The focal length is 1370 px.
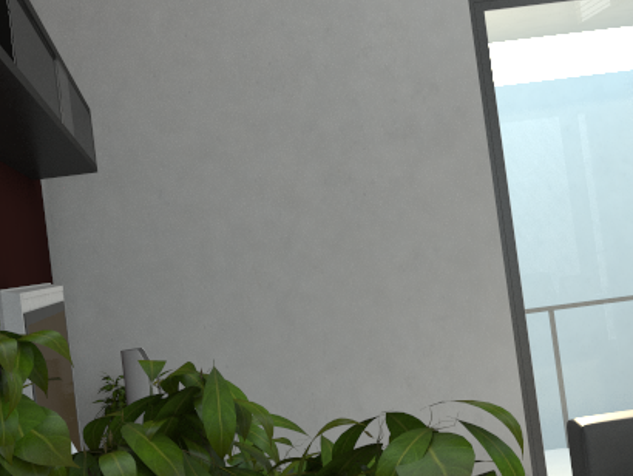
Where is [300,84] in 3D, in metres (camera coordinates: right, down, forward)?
(-0.08, -0.77, 6.88)

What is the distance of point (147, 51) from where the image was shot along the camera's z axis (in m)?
6.81

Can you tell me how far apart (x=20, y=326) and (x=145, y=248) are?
3.18 m

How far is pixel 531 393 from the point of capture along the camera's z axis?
23.2 ft

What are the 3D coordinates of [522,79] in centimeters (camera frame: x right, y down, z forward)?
(105, -81, 710)

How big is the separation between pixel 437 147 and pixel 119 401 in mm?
2058

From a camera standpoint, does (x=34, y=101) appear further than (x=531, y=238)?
No

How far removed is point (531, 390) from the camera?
23.2 ft

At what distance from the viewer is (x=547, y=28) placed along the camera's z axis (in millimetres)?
7123

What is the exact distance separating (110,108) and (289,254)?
1.15 m

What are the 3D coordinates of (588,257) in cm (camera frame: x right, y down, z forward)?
(139, 10, 712)

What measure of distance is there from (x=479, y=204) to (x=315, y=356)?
1.12 metres

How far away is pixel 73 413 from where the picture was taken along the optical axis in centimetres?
477

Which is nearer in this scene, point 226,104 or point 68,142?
point 68,142

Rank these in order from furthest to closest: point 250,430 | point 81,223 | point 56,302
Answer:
point 81,223 > point 56,302 > point 250,430

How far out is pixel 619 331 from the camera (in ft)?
23.4

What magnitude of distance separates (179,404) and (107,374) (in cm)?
584

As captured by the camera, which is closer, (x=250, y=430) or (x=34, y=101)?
(x=250, y=430)

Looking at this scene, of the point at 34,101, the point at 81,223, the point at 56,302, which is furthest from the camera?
the point at 81,223

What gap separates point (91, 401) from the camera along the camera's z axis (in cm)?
674

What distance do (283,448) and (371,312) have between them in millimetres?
804

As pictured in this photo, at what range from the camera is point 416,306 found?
692cm

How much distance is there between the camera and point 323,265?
688 cm
